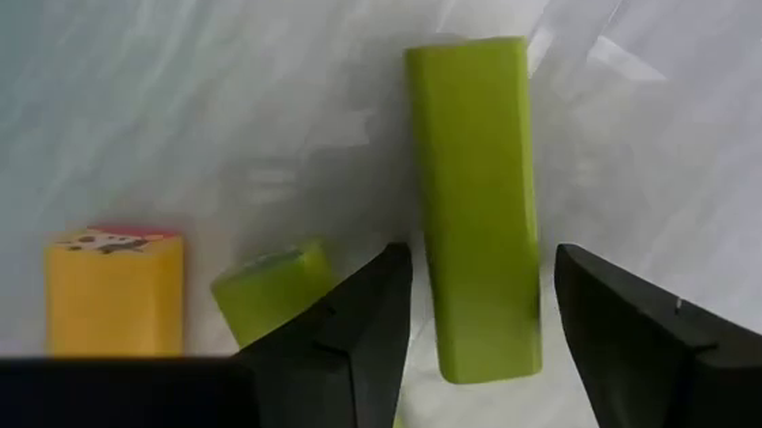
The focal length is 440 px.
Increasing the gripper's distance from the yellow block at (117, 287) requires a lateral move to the right.
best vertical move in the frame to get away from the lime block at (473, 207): down
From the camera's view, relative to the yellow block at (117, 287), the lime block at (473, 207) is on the right.
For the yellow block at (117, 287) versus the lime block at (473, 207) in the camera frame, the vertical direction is down.
